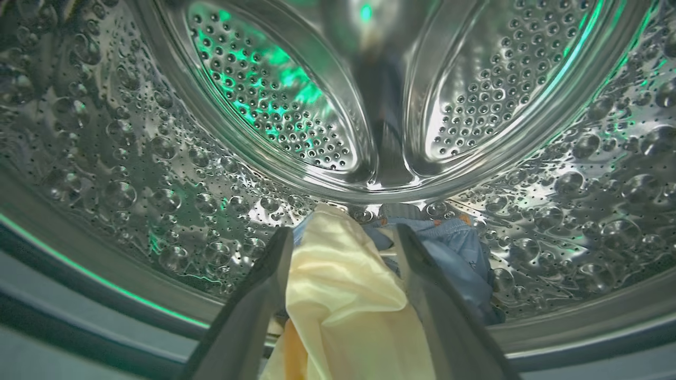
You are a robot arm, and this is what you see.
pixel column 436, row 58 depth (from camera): 25 cm
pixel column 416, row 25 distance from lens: 22 cm
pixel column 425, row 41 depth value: 23 cm
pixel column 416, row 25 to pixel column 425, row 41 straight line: 2 cm
